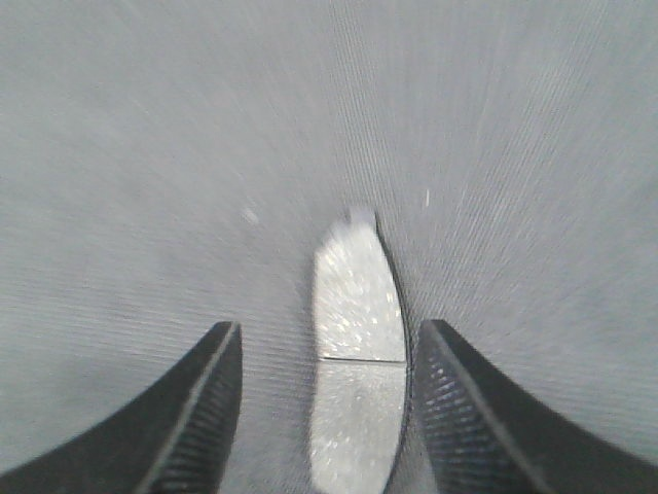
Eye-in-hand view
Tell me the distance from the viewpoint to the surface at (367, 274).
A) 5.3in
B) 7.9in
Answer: B
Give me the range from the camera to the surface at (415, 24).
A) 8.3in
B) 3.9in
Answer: A
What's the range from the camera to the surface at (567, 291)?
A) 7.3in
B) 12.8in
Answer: A
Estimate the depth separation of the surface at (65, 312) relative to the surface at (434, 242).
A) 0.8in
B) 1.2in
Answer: B
